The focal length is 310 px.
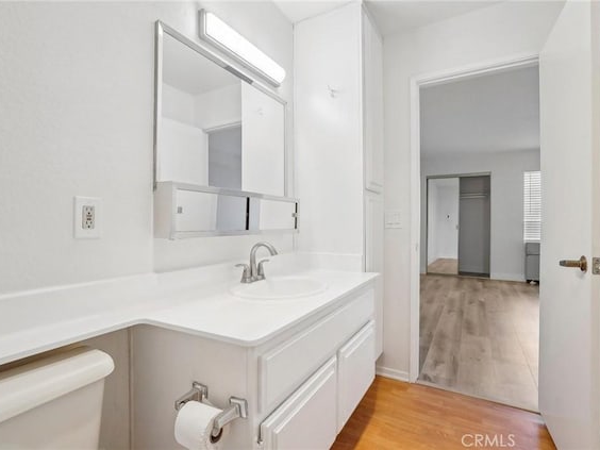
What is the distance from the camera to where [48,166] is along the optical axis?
845mm

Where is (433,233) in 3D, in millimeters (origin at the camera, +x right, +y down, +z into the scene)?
(3275, 211, 7699)

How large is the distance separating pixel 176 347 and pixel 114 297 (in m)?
0.27

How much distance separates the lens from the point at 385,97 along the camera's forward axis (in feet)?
7.34

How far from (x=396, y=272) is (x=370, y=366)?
707mm

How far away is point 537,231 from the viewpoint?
5.44 m

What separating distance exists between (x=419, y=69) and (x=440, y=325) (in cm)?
240

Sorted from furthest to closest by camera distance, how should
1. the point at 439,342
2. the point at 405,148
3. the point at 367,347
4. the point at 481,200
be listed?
the point at 481,200
the point at 439,342
the point at 405,148
the point at 367,347

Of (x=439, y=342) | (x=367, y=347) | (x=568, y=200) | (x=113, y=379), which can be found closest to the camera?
(x=113, y=379)

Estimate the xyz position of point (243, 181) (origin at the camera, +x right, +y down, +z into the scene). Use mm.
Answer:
(-292, -222, 1565)

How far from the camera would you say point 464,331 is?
2.99 m

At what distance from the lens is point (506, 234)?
5620mm

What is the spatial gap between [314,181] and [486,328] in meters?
2.43

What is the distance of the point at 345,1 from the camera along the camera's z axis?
6.12 ft

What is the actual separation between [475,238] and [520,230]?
759 mm

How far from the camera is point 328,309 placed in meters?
1.21

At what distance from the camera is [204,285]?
4.29 ft

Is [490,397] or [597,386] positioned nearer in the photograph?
[597,386]

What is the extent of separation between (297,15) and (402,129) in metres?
1.01

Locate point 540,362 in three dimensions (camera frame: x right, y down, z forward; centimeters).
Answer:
(131, 75, 171)

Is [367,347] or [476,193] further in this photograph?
[476,193]

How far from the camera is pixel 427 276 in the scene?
6144 millimetres

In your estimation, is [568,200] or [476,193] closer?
[568,200]
